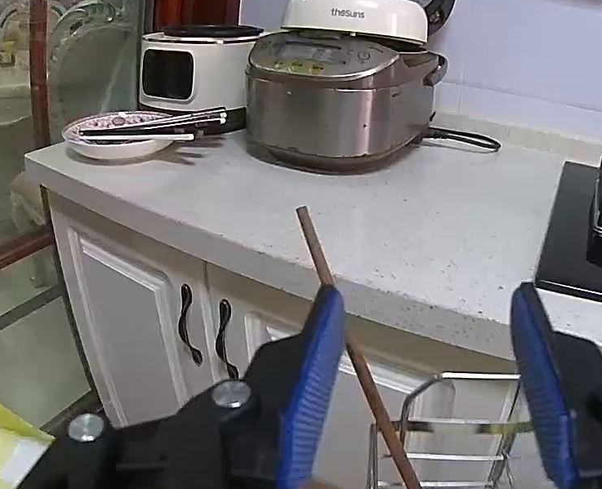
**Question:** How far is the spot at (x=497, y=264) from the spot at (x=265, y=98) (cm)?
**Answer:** 38.8 cm

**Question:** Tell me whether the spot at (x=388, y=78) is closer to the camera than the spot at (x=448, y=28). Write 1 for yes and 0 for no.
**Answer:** 1

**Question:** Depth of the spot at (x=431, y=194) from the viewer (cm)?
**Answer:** 64.9 cm

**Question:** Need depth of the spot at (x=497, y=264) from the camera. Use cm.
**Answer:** 48.0 cm

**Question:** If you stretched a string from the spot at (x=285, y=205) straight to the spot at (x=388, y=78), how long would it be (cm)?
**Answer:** 21.8 cm

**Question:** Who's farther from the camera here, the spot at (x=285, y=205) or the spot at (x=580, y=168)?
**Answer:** the spot at (x=580, y=168)

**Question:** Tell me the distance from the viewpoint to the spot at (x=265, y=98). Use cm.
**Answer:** 67.9 cm

